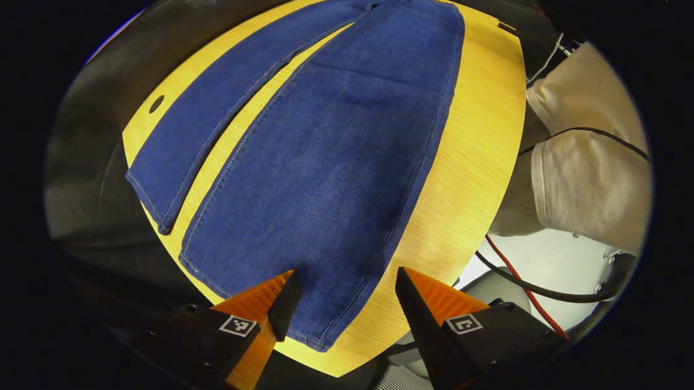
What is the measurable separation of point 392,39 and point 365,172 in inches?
9.75

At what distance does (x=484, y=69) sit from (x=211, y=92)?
0.412 m

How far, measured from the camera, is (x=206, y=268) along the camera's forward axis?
0.174m

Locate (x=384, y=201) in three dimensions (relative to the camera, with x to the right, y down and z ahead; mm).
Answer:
(32, 6, 172)

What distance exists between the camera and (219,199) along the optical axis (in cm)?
19.0

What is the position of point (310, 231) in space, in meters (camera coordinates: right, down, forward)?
(-0.032, 0.036, 0.173)

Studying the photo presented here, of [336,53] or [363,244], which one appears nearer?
[363,244]

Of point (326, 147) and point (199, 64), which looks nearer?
point (326, 147)

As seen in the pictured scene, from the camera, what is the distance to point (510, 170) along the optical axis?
0.164 metres

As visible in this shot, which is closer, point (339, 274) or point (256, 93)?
point (339, 274)

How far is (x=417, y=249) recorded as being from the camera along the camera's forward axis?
16.2cm

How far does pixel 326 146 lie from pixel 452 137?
0.409 ft

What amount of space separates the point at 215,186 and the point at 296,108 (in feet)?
0.436

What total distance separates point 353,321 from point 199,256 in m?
0.181

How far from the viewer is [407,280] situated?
123 mm

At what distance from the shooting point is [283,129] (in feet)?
0.653

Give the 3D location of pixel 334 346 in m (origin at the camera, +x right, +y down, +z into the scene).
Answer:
(-0.012, 0.172, 0.151)

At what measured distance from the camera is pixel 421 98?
0.188 metres

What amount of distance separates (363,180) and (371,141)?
4.4 centimetres

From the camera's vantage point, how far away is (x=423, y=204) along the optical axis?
16.9 cm

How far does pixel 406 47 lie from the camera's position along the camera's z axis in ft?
0.684
